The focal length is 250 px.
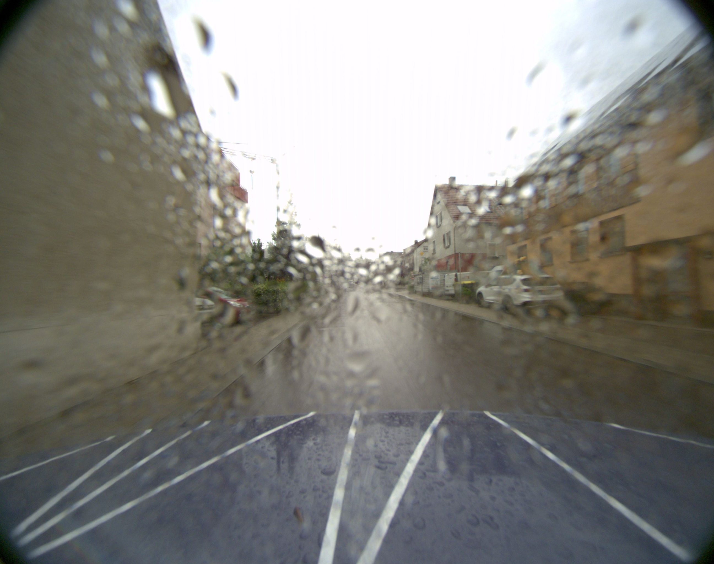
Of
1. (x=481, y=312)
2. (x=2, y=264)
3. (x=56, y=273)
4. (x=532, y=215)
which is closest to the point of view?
(x=2, y=264)

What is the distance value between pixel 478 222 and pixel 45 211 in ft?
86.4

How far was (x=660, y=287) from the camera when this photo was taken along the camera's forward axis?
25.5ft

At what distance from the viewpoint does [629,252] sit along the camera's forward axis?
8185 millimetres

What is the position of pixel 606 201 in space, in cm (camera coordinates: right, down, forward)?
(910, -305, 921)

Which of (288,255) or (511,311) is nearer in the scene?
(511,311)

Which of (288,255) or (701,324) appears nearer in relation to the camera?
(701,324)

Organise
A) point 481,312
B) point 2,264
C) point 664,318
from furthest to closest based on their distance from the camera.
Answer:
point 481,312, point 664,318, point 2,264

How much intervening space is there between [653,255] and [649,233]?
0.69 meters

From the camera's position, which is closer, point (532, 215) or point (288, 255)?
point (532, 215)

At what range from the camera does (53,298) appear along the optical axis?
3.00 meters

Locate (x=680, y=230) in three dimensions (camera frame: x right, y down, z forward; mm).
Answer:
(9096, -1535, 7078)

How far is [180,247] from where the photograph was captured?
516 centimetres

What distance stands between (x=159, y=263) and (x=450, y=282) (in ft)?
57.1

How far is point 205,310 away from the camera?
23.6ft

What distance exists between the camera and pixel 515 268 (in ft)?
43.8

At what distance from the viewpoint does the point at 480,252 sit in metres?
24.3

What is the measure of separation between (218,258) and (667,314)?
19.4 metres

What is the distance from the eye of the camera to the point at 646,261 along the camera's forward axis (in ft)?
26.1

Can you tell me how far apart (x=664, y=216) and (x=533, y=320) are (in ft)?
15.4

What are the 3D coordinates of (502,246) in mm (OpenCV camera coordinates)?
(14100, -3757, 24634)

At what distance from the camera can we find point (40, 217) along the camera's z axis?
2881 millimetres

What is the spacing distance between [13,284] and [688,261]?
43.0 ft
